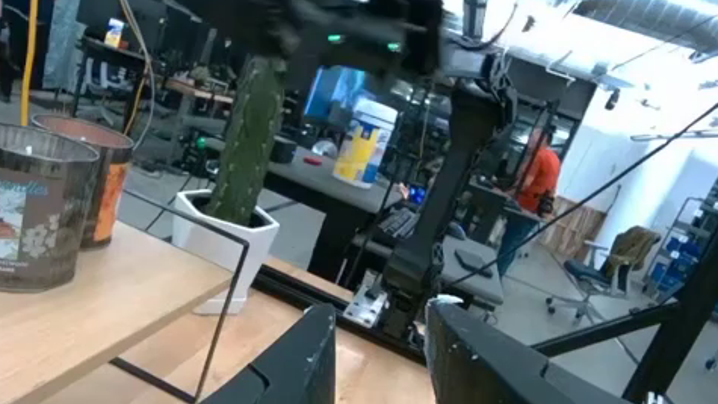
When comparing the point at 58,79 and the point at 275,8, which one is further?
the point at 58,79

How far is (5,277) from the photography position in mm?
282

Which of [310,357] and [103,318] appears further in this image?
[103,318]

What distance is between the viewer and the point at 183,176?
12.922ft

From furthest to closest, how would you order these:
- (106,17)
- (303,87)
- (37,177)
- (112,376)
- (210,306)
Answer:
(106,17) → (210,306) → (112,376) → (303,87) → (37,177)

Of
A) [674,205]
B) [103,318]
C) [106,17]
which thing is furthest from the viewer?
[674,205]

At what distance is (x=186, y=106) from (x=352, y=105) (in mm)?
3596

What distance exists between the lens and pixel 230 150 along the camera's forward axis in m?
0.65

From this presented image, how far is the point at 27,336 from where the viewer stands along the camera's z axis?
254 mm

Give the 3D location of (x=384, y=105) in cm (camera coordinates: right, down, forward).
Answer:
(6.3, -24.4, 126.9)

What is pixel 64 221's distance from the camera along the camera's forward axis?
0.976ft

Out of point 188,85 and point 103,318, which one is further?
point 188,85

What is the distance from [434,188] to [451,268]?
0.46m

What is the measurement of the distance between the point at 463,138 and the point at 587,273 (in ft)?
16.05

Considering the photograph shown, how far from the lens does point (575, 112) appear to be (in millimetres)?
5545

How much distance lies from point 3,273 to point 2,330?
0.148 ft

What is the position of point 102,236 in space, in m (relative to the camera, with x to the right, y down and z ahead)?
(-0.207, 0.028, 0.380)

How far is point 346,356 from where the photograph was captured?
2.262 feet

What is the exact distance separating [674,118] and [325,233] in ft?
17.92

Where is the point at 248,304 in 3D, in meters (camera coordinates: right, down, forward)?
(-0.168, 0.157, 0.729)

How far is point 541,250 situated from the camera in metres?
5.68

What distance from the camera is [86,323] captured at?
0.940ft

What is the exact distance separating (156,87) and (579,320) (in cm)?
424.3
